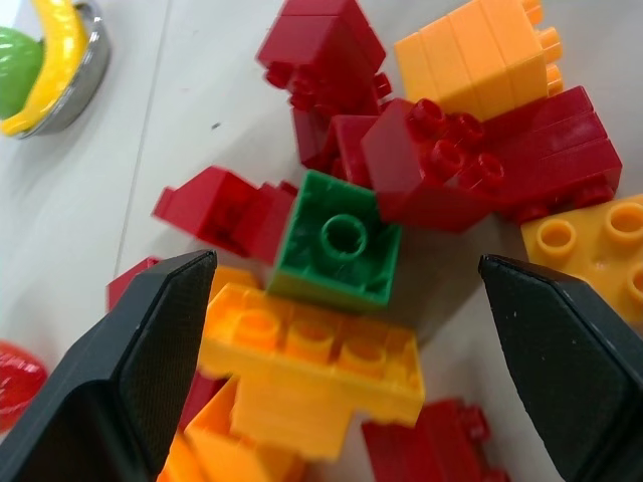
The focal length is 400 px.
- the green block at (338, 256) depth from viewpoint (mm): 102
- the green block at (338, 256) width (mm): 30
